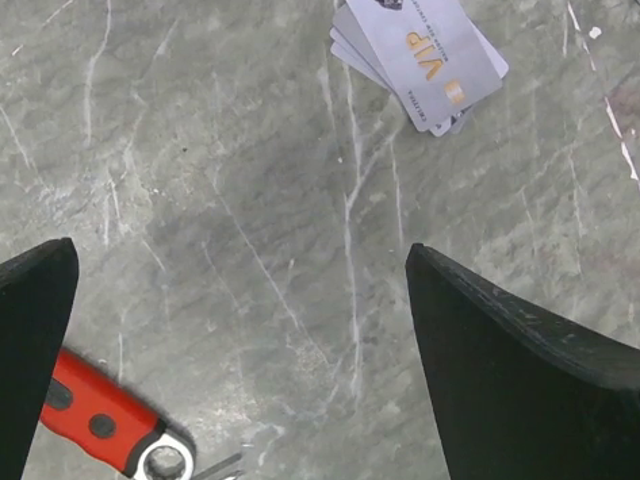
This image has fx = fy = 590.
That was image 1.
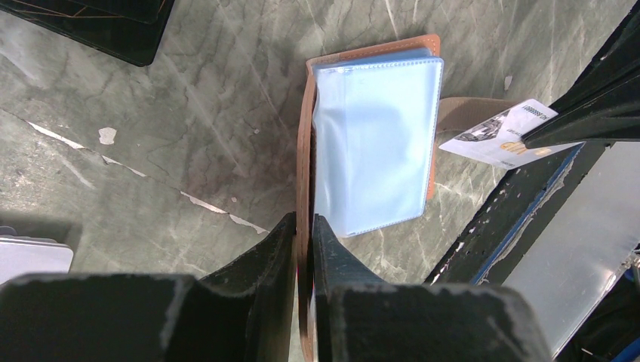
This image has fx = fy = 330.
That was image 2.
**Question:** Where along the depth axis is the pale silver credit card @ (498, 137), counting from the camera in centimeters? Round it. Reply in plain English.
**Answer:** In camera coordinates, the pale silver credit card @ (498, 137) has a depth of 18 cm.

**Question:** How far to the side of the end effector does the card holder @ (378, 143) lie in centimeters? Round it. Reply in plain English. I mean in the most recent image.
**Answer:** The horizontal offset in the image from the tool tip to the card holder @ (378, 143) is 4 cm right.

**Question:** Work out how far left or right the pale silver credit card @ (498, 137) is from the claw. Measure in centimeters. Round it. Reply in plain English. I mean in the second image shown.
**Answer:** With respect to the gripper tips, the lateral displacement of the pale silver credit card @ (498, 137) is 11 cm right.

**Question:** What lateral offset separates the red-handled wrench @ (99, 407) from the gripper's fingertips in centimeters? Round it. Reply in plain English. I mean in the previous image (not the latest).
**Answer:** The left/right displacement of the red-handled wrench @ (99, 407) relative to the tool tip is 8 cm left.

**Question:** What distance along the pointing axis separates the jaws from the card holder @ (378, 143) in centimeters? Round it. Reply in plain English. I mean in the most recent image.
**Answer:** Along the tool axis, the card holder @ (378, 143) sits beyond the tool tip by 4 cm.

